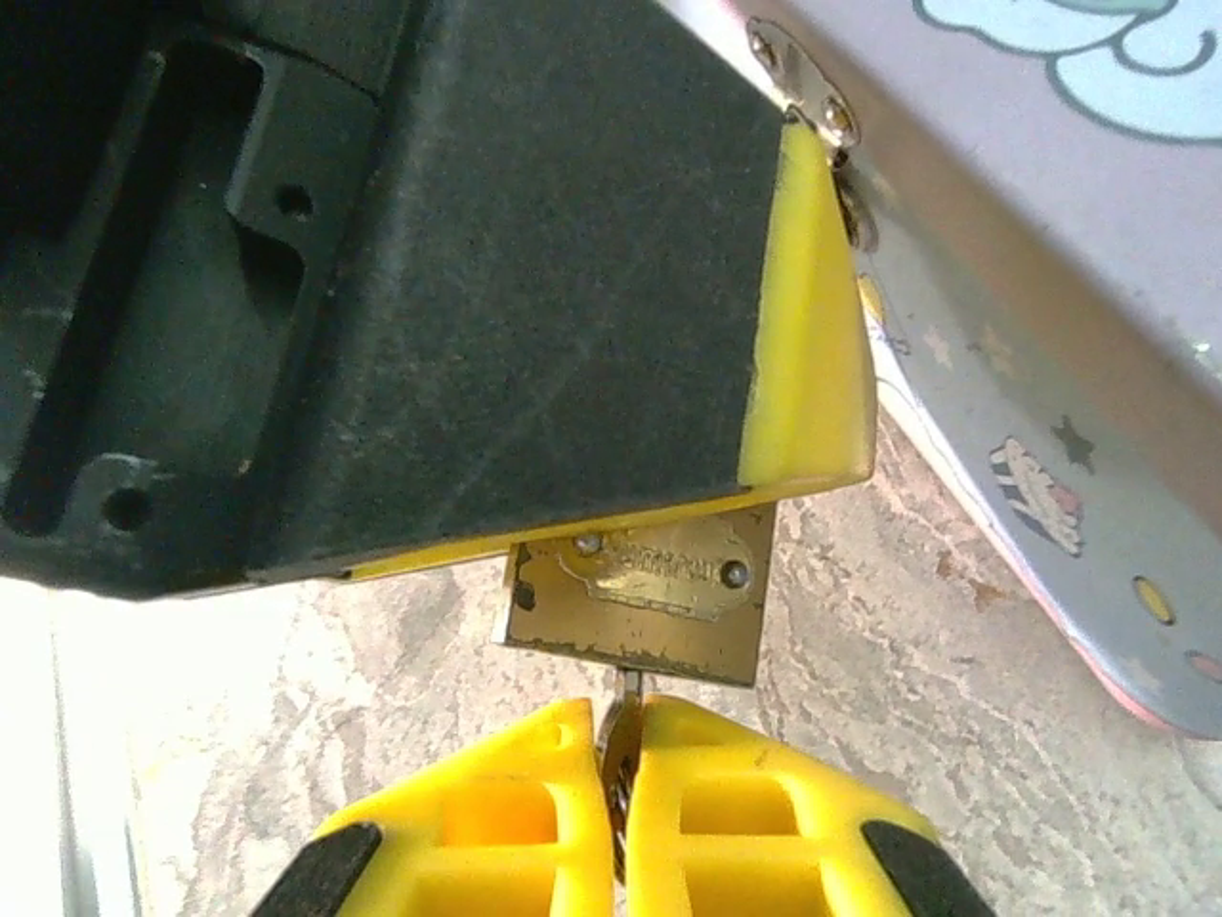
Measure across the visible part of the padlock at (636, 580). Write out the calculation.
Real size ≈ 3.0 cm
Opposite edges: (507, 563), (765, 597)
Size in the image = √((765 - 507)² + (597 - 563)²) = 260 px
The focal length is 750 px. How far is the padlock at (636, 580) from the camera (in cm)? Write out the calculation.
Distance from the camera = focal length × real size / size in the image = 750 × 3.0 / 260 = 8.7 cm
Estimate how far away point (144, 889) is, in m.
0.154
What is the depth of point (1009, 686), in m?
0.116
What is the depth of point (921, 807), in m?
0.114
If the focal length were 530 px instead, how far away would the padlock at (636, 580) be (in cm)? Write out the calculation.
Distance from the camera = focal length × real size / size in the image = 530 × 3.0 / 260 = 6.1 cm
